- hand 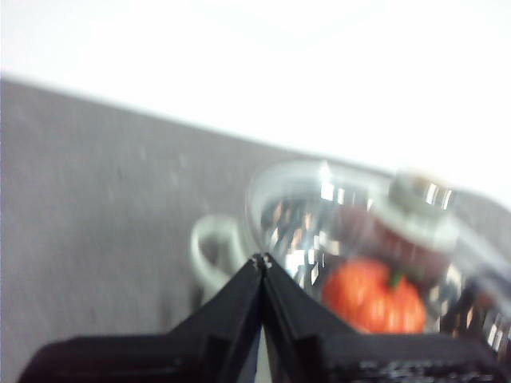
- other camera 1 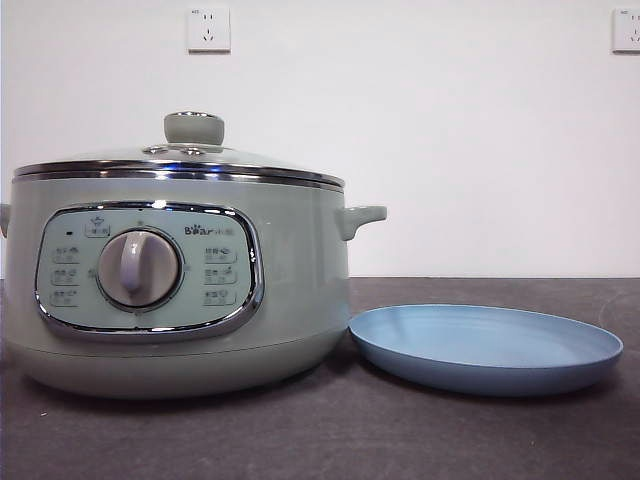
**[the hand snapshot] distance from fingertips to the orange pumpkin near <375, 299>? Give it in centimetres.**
17.6 centimeters

